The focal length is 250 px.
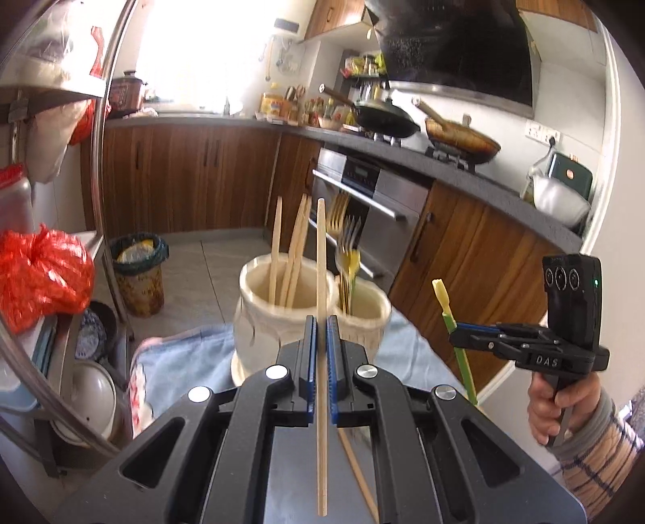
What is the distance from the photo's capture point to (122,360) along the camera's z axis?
56.2 centimetres

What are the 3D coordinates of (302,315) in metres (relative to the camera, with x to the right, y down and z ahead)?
(-0.012, 0.037, 0.179)

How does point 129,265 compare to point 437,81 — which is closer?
point 129,265

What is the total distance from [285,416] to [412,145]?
4.800 ft

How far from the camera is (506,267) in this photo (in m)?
0.449

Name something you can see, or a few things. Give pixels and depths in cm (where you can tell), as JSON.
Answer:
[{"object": "cream double-pot holder", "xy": [281, 314], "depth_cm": 17.5}, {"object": "stove counter", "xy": [464, 169]}, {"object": "blue cloth", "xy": [186, 363], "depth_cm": 25.0}]

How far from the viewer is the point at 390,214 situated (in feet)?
2.253

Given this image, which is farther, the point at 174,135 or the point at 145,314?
the point at 174,135

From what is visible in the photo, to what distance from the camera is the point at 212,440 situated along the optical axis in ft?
0.187

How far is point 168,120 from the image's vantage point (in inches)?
37.59

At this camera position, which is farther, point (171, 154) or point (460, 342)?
point (171, 154)

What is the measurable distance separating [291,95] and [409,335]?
183.4 centimetres

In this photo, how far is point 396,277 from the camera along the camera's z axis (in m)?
0.751

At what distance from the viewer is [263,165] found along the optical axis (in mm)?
1402

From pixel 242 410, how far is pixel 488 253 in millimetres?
605

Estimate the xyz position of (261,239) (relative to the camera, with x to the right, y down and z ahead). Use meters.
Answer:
(-0.395, -0.169, 1.664)

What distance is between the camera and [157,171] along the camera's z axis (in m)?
1.073

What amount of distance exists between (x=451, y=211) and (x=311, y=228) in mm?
653
